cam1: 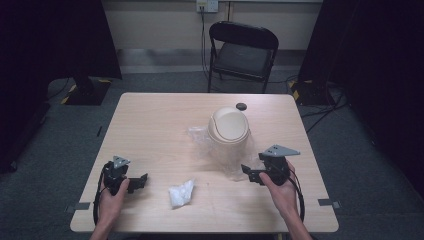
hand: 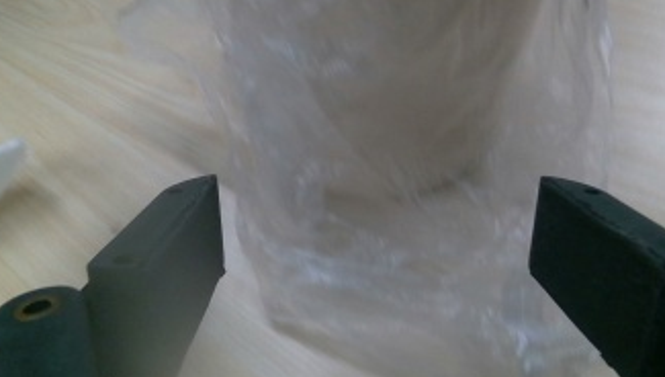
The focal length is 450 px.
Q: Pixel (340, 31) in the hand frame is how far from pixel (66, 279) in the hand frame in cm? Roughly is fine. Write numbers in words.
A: Seventeen centimetres
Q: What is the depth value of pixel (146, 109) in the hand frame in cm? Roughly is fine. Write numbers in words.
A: Twenty-seven centimetres
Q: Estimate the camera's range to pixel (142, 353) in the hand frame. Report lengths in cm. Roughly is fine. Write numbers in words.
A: Seven centimetres
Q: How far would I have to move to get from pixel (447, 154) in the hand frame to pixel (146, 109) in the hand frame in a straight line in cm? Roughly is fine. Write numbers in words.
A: Eighteen centimetres
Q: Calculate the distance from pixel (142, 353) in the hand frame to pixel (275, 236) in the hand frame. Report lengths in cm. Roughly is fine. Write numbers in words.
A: Fourteen centimetres
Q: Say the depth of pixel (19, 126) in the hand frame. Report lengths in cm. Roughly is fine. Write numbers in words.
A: Twenty-seven centimetres
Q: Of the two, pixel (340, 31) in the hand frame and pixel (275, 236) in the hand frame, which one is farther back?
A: Pixel (275, 236) in the hand frame
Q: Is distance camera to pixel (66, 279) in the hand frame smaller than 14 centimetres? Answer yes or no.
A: No
